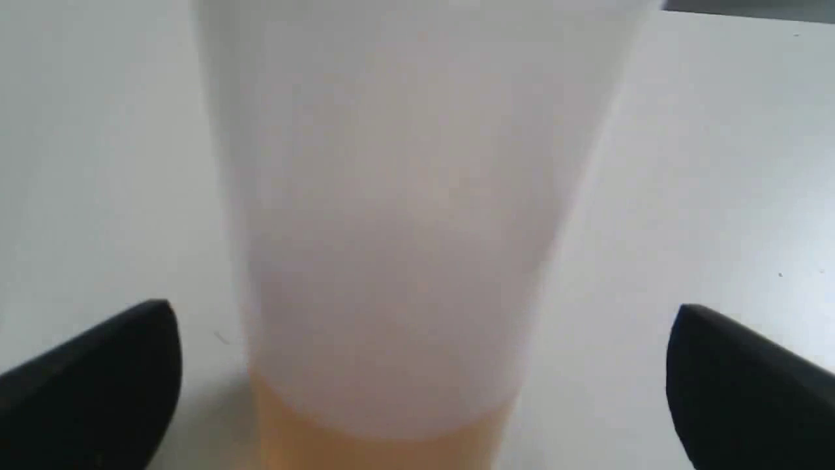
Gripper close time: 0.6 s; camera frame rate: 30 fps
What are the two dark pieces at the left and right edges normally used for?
Gripping objects
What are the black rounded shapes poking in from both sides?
Gripper fingers
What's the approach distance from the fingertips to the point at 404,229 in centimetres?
10.8 cm
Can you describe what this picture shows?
A blurry, pale, tapered object with an orange-brown lower part is seen up close between two dark gripper fingers, over a light grey surface.
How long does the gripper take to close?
The gripper takes 0.6 s to close.
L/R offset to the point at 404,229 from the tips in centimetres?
0.9 cm to the left
